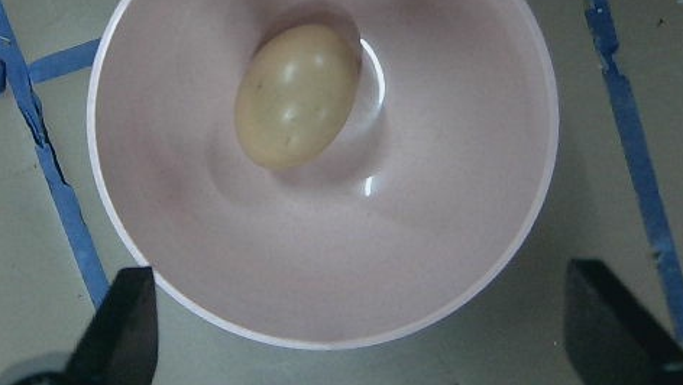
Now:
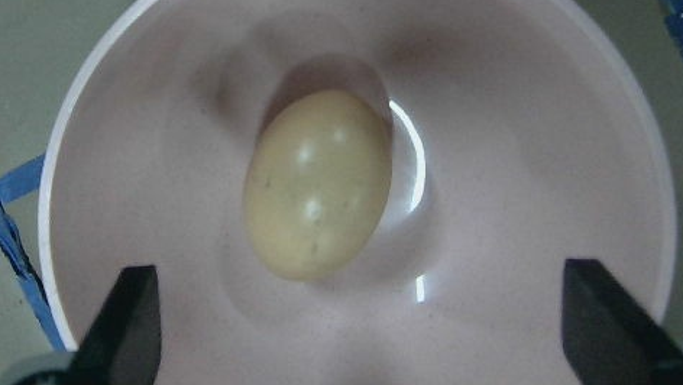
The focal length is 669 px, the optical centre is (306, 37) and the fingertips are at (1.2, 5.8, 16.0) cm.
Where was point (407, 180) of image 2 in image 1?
[365, 105]
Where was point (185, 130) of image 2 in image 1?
[198, 41]
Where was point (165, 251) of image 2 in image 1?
[169, 132]
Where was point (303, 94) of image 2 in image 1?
[295, 24]
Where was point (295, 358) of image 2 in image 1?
[259, 229]
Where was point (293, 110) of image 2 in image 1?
[286, 35]
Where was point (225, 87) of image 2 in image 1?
[233, 11]
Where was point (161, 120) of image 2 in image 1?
[180, 32]
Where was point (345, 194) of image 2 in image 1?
[318, 105]
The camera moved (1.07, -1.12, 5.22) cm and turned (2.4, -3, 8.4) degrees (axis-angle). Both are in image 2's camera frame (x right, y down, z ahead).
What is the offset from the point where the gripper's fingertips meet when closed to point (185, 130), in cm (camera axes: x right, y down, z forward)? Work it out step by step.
Match in image 1: (198, 41)
Lens distortion: small
Without the rotation = (198, 41) rotated by (-2.4, 3, -8.4) degrees = (237, 82)
Shift in x = 237 - 185 = 52 px
Pixels from centre = 237 - 306 = -69 px
Depth = (focal length × move right - pixels from centre × move ahead) / shift = (669 × 1.07 - (-69) × 5.22) / 52 = (715.83 - (-360.18)) / 52 = 1076.01 / 52 = 20.7 cm
Right of the camera = (x - centre x) × depth / focal length = (185 - 306) × 20.7 / 669 = -3.7 cm
Down from the camera = (y - centre y) × depth / focal length = (130 - 37) × 20.7 / 669 = 2.9 cm
From the fingertips = (right, down, depth) - fingertips = (-3.7, 2.9, 20.7) - (1.2, 5.8, 16.0) = (-4.9, -2.9, 4.7) cm
Would closing now pinch that exact spot? no
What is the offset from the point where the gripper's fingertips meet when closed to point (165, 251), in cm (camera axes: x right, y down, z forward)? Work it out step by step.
Match in image 1: (169, 132)
Lens distortion: small
Without the rotation = (169, 132) rotated by (-2.4, 3, -8.4) degrees = (221, 176)
Shift in y = 176 - 251 = -75 px
Pixels from centre = 176 - 37 = 139 px
Depth = (focal length × move down - pixels from centre × move ahead) / shift = (669 × (-1.12) - 139 × 5.22) / (-75) = (-749.28 - 725.58) / (-75) = -1474.86 / (-75) = 19.7 cm
Right of the camera = (x - centre x) × depth / focal length = (165 - 306) × 19.7 / 669 = -4.2 cm
Down from the camera = (y - centre y) × depth / focal length = (251 - 37) × 19.7 / 669 = 6.3 cm
From the fingertips = (right, down, depth) - fingertips = (-4.2, 6.3, 19.7) - (1.2, 5.8, 16.0) = (-5.4, 0.5, 3.7) cm
Would closing now pinch that exact spot? no
